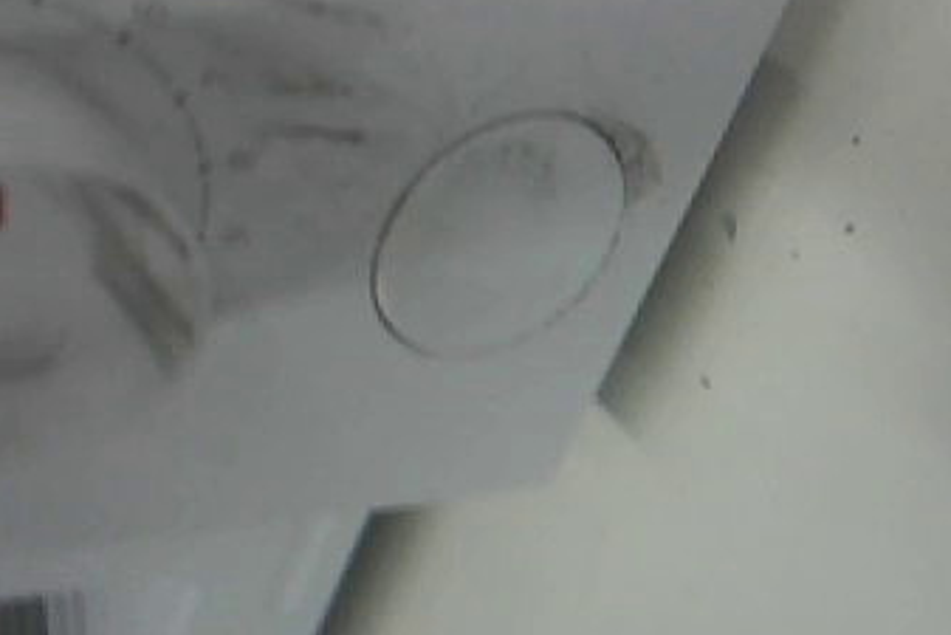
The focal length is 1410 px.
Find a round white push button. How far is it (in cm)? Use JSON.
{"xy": [498, 235], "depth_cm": 16.8}
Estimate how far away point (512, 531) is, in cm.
25.2
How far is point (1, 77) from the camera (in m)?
0.116
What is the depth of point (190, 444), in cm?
16.3
